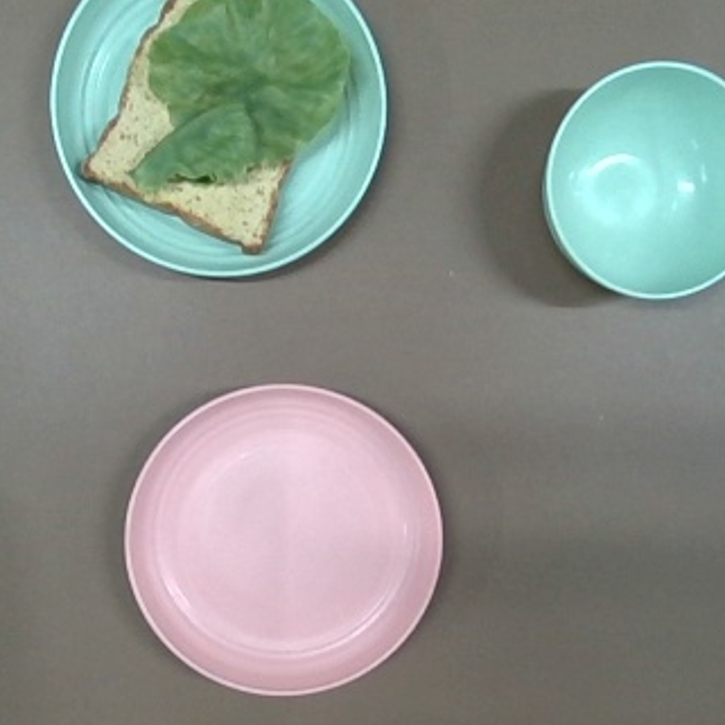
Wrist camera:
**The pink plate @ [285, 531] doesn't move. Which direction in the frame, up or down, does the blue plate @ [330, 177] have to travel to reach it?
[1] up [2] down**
[2] down

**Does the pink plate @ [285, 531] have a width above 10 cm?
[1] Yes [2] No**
[1] Yes

